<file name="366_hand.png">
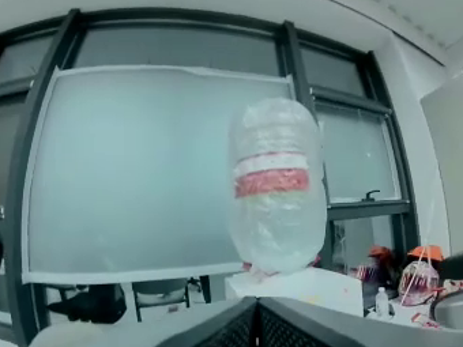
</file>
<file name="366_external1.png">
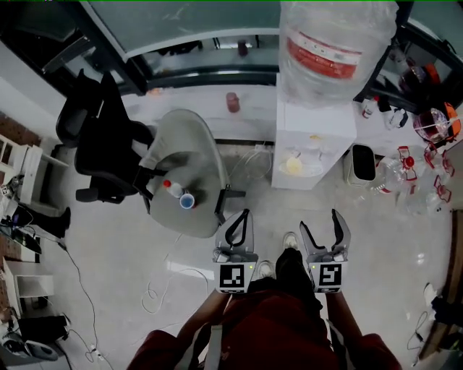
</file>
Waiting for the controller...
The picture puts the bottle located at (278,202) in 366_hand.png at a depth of 470 mm.
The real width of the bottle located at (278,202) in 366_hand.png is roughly 245 mm.
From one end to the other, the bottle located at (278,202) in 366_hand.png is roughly 431 mm.
